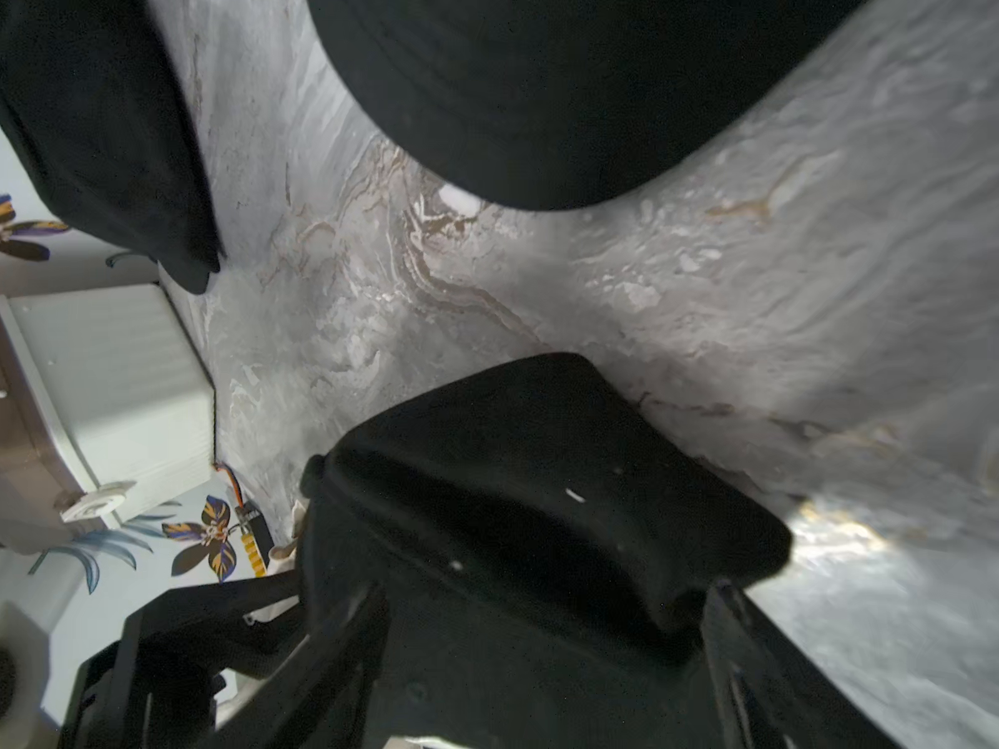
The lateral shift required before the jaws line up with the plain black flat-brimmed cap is 0.1 cm left.
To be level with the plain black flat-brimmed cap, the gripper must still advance 5.3 cm.
